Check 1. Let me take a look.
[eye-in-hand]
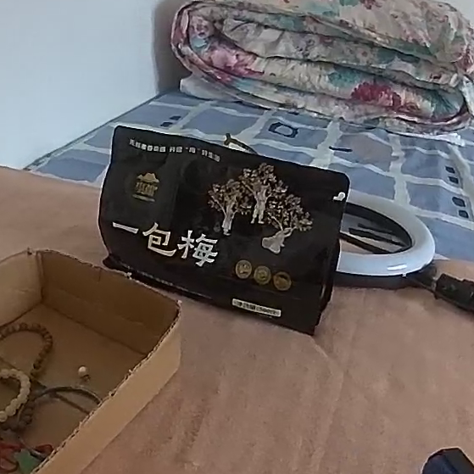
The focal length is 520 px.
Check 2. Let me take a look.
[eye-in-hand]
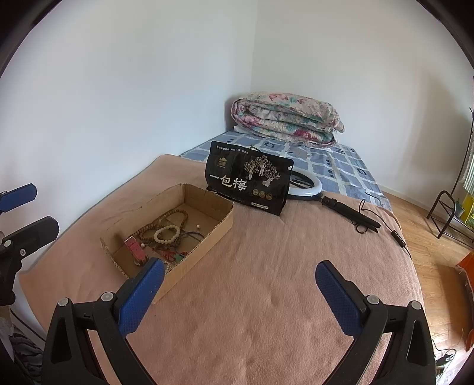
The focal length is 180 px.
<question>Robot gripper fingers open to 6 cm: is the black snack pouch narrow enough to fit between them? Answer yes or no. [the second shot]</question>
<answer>no</answer>
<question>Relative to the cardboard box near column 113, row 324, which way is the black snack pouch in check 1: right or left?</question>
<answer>right</answer>
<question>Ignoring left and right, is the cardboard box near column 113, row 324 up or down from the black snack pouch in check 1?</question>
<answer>down</answer>
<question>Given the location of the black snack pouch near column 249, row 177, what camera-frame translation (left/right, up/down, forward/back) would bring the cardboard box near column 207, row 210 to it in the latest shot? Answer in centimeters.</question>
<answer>10.3 cm right / 8.7 cm up / 3.1 cm forward</answer>
